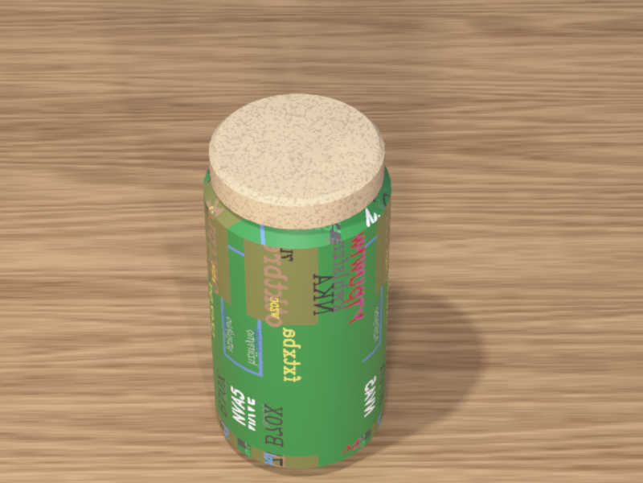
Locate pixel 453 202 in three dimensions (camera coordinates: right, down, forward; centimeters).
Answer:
(6.4, -1.9, 89.9)

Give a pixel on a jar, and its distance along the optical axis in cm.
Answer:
[298,278], 69.5 cm

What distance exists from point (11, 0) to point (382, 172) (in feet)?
1.293

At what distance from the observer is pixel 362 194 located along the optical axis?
2.245ft

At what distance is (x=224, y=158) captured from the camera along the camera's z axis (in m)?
0.691

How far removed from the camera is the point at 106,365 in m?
0.818

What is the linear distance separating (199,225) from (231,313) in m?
0.170

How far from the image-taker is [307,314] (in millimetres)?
707

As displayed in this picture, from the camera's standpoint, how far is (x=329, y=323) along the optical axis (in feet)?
2.339

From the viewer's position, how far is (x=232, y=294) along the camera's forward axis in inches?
28.08

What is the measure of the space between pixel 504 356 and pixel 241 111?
18.6cm

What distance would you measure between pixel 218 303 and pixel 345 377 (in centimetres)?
5.9

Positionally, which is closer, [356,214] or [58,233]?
[356,214]

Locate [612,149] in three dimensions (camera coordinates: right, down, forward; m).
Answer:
(0.145, -0.046, 0.929)

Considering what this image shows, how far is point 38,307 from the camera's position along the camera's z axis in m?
0.845

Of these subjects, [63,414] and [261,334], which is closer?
[261,334]

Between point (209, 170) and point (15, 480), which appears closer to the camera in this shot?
point (209, 170)

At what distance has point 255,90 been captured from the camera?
0.964m
